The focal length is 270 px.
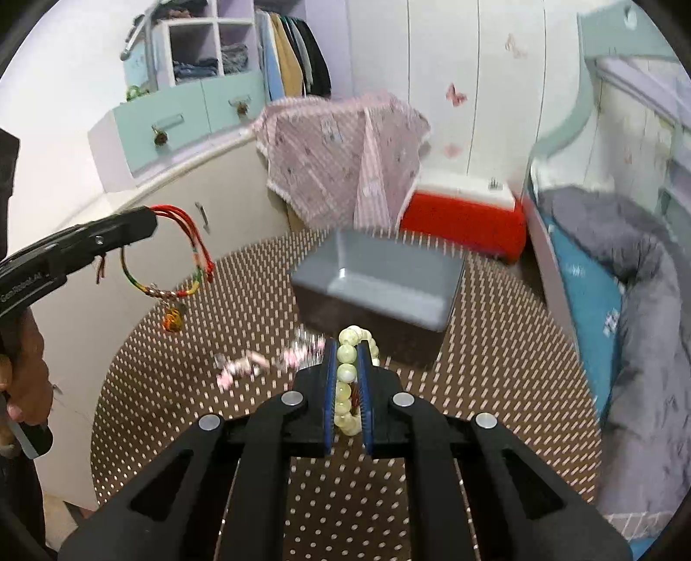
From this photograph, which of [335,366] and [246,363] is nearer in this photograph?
[335,366]

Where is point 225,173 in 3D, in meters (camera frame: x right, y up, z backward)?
(-0.439, 0.395, -0.862)

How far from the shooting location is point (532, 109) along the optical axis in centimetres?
98.4

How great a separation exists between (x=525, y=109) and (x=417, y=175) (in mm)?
790

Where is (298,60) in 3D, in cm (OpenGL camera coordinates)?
(-23.3, 109.2, -98.7)

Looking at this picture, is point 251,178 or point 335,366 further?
point 251,178

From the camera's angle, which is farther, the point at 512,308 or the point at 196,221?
the point at 196,221

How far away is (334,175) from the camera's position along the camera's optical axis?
0.989m

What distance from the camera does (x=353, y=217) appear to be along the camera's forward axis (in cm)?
105.5

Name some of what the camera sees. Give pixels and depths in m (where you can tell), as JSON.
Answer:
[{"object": "grey box", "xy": [380, 279], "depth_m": 0.311}, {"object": "pink bracelet", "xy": [263, 360]}, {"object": "red bracelet", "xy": [189, 276]}, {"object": "round table", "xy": [498, 389], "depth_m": 0.202}, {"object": "pale green bead bracelet", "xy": [346, 374]}]

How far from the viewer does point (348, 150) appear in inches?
35.73

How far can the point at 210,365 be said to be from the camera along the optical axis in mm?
244

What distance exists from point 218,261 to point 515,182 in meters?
1.645

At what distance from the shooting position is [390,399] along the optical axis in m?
0.080

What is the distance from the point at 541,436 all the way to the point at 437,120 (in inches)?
62.94

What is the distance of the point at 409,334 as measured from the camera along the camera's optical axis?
204 mm

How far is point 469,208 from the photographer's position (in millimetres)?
1238

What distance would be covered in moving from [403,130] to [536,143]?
82.5 centimetres
